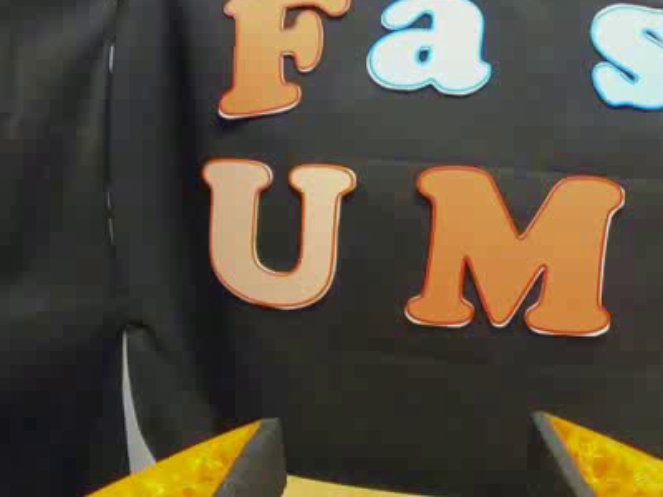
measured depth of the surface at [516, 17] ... 0.80 metres
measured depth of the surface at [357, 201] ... 0.91 metres
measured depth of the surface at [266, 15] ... 0.96 metres
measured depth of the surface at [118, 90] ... 1.06 metres
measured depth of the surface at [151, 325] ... 1.11 metres
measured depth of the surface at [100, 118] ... 1.07 metres
